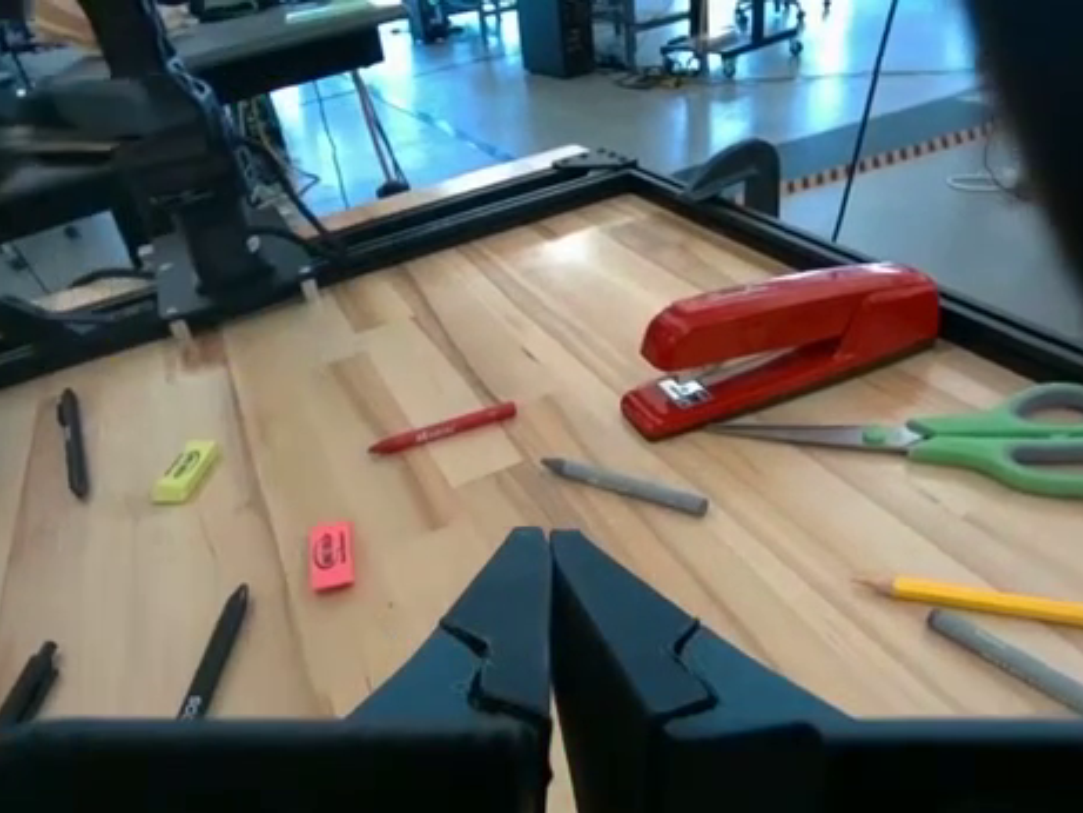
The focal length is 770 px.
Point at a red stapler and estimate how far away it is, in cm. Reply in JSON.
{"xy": [795, 341], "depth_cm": 39.9}
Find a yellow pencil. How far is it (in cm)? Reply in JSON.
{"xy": [1039, 614], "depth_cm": 27.8}
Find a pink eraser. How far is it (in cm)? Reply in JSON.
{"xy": [330, 558], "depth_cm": 36.2}
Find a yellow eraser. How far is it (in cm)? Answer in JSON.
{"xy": [186, 471], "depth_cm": 44.3}
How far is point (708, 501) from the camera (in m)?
0.359
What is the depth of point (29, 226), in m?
0.892
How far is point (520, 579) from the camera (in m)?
0.086
